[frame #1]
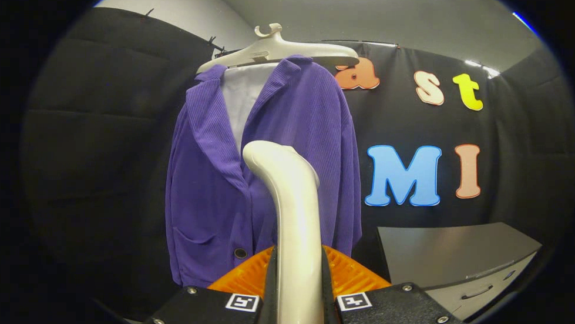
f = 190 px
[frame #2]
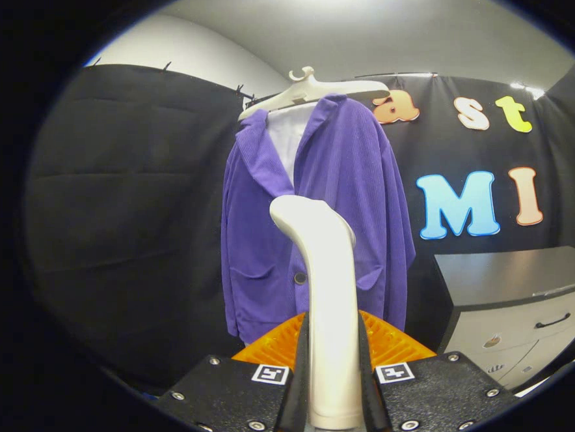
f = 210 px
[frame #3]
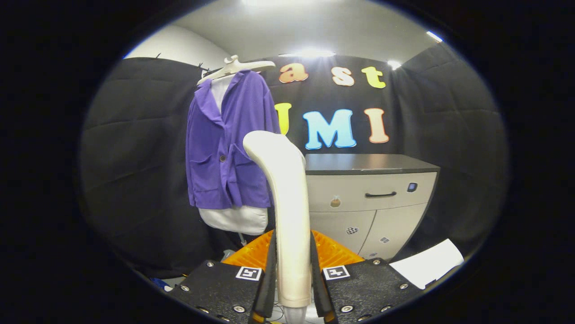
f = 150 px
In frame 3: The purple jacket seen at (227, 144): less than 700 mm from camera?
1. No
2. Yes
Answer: 2. Yes
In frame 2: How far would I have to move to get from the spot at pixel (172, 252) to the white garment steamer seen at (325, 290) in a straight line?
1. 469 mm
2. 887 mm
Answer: 2. 887 mm
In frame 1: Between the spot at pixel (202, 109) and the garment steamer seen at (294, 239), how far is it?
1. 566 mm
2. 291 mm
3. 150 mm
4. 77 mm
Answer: 2. 291 mm
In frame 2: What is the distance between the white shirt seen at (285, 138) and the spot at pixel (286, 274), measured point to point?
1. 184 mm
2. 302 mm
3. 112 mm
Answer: 2. 302 mm
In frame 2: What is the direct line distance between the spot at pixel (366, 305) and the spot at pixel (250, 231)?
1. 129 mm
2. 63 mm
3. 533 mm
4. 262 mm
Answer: 4. 262 mm
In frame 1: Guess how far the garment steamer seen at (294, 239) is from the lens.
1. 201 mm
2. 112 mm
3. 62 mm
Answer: 2. 112 mm
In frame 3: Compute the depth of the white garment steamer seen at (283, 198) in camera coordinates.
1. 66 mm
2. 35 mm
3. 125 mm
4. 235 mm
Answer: 3. 125 mm
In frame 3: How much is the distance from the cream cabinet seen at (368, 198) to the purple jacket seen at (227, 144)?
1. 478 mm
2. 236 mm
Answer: 1. 478 mm
